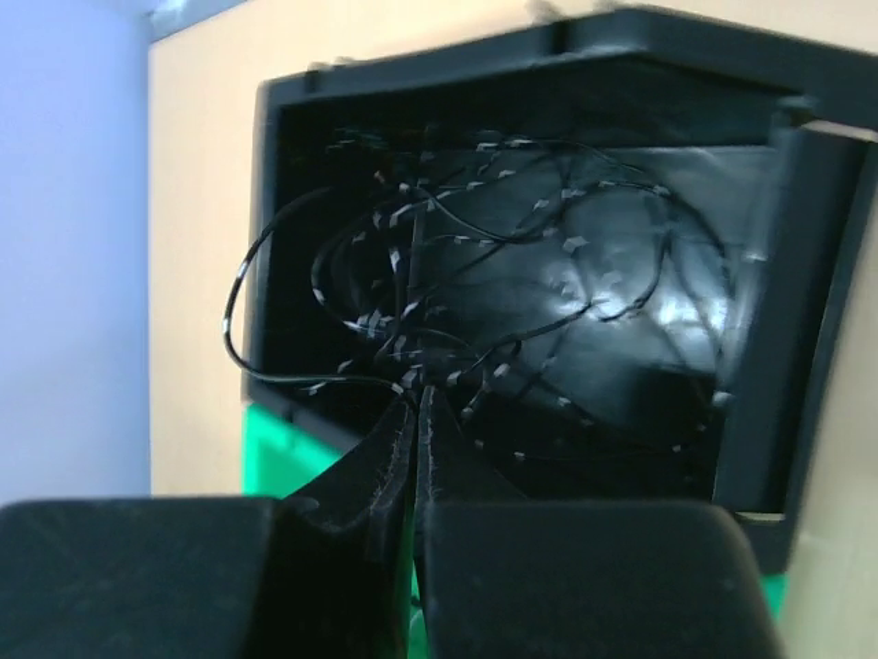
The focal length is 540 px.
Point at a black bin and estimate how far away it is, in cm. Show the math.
Location: (668, 168)
Opposite edges: (257, 181), (840, 319)
Size in the image = √((840 - 257)² + (319 - 181)²) = 599 px
True size ≈ 18.0 cm
Depth = focal length × true size / size in the image = 540 × 18.0 / 599 = 16.2 cm
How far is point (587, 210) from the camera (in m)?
0.193
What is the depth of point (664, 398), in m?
0.175
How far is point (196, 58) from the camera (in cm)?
40.2
